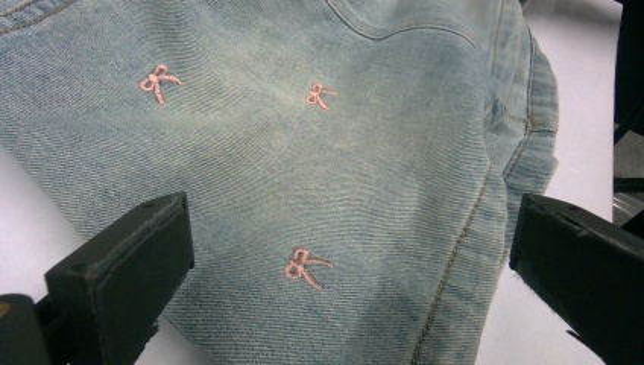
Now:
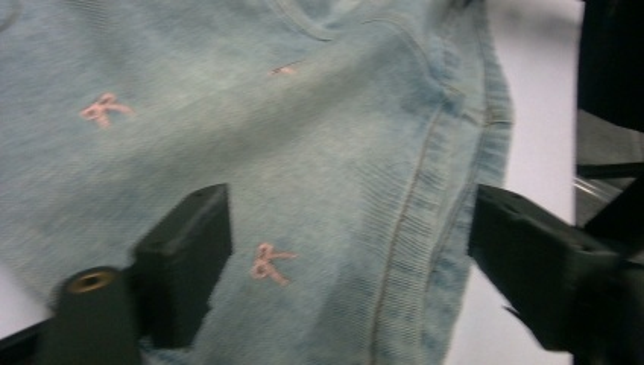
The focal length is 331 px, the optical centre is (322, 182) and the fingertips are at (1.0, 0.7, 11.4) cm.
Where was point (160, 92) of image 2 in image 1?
[207, 65]
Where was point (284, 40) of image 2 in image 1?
[325, 29]
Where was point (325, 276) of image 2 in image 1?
[364, 288]
